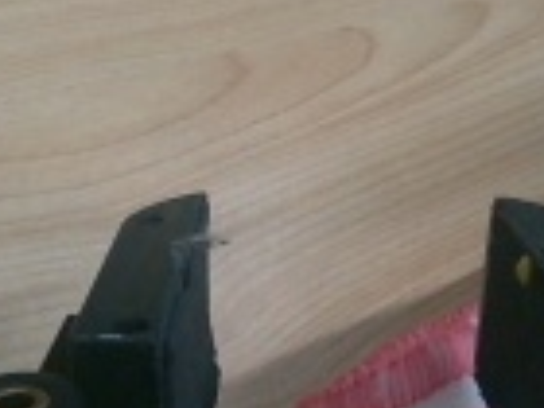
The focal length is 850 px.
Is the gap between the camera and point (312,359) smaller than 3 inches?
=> No.
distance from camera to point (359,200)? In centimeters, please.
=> 19.5 centimeters.
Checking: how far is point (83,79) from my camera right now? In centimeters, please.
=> 18.8 centimeters.
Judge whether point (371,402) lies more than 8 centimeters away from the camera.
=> Yes.
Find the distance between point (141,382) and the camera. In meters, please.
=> 0.075 meters.
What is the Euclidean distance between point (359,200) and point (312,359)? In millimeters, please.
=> 45 millimeters.
